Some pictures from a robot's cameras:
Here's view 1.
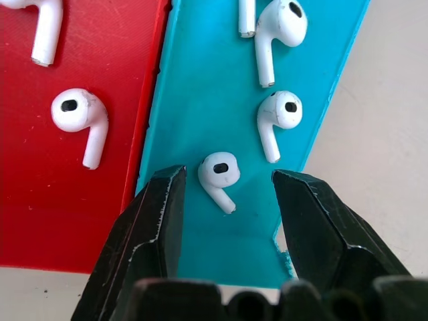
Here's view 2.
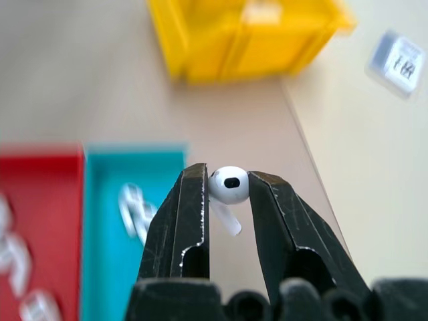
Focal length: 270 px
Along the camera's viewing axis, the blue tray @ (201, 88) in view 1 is 10.5 centimetres out.
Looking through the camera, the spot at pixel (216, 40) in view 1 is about 10.1 centimetres away.
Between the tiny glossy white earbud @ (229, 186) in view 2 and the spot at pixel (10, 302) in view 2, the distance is 15.9 centimetres.
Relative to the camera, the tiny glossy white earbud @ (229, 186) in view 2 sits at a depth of 9.8 centimetres.
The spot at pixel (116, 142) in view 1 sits 10.7 centimetres from the camera.
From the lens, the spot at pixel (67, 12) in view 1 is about 9.1 centimetres away.
